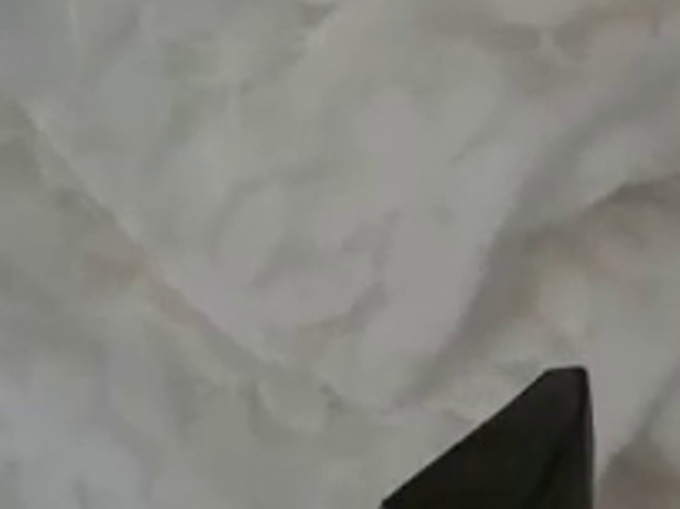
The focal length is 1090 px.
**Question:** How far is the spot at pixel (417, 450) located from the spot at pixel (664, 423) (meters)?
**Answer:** 0.05 m

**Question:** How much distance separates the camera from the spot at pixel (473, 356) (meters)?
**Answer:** 0.20 m

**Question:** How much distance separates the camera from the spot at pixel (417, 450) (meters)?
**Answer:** 0.20 m

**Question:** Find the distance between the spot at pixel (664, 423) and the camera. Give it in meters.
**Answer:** 0.19 m

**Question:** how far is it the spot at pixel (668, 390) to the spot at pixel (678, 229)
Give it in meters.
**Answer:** 0.03 m

